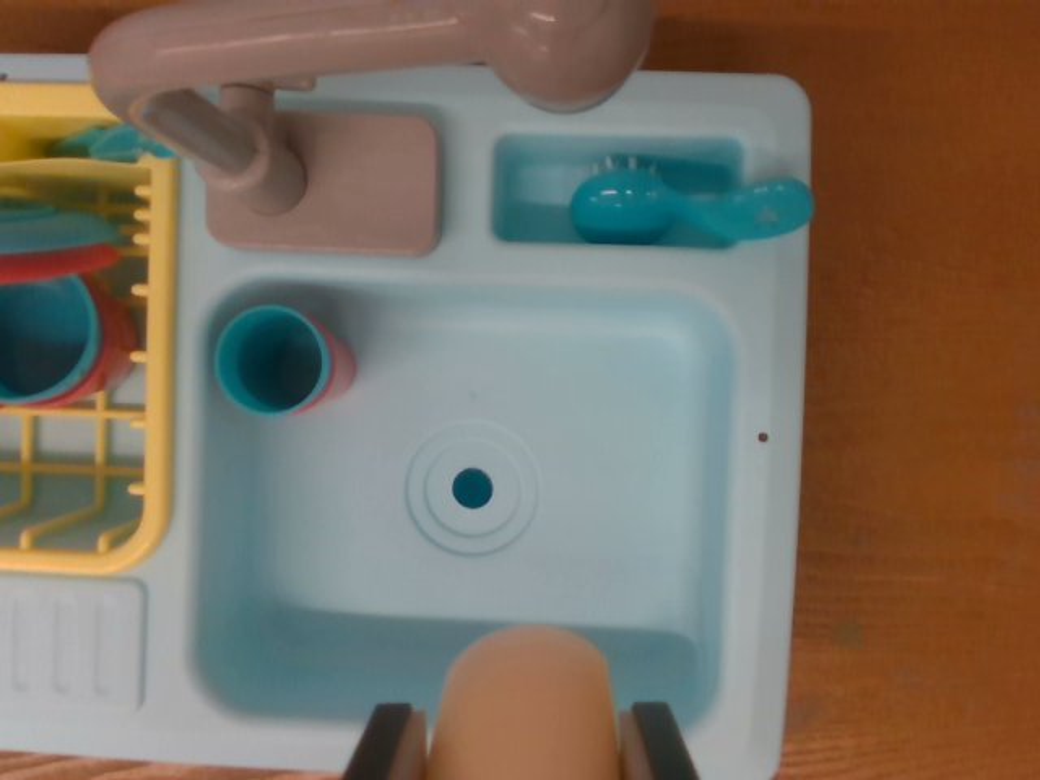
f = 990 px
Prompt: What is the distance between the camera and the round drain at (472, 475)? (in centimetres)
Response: 43.8 cm, roughly.

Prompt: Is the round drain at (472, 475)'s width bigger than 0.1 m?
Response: No

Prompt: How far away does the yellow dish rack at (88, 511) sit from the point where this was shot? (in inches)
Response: 16.8 in from the camera.

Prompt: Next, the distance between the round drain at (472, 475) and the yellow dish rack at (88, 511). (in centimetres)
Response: Best guess: 16.3 cm.

